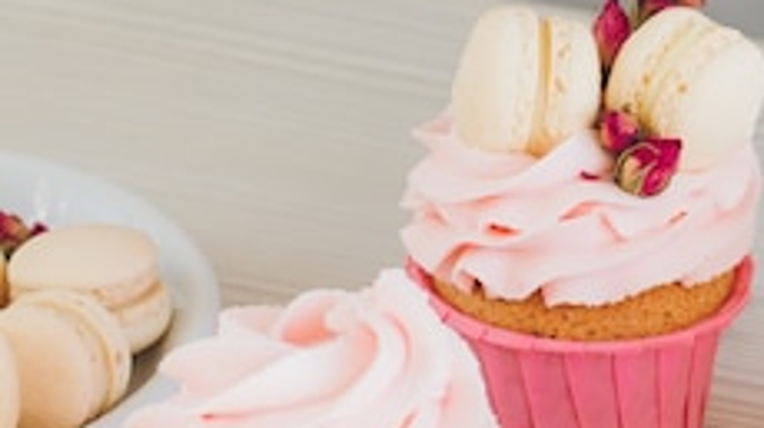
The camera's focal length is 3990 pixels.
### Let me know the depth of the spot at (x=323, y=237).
~84.1 cm.

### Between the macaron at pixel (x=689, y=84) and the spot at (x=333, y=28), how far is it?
~17.9 cm.

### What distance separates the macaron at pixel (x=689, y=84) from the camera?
~76.6 cm.

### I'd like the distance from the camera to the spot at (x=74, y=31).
~91.6 cm.

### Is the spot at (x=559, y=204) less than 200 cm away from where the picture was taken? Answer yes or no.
Yes.

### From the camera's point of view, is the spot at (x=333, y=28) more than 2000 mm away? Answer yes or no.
No.

